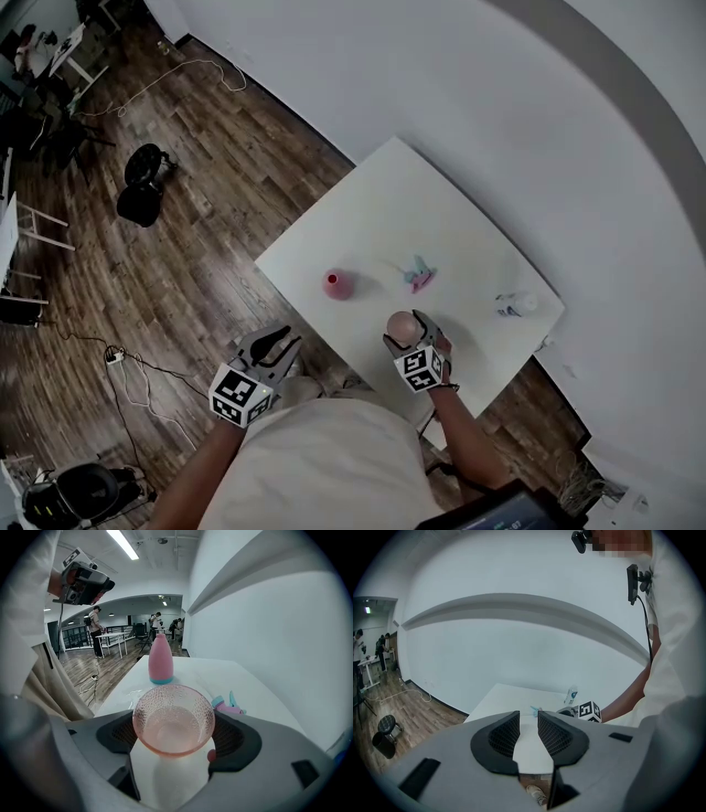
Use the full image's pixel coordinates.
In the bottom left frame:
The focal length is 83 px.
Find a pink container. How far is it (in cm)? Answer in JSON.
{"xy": [161, 660], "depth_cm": 23.9}
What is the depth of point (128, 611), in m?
4.312
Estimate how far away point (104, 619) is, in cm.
406.9
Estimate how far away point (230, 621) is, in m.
0.600
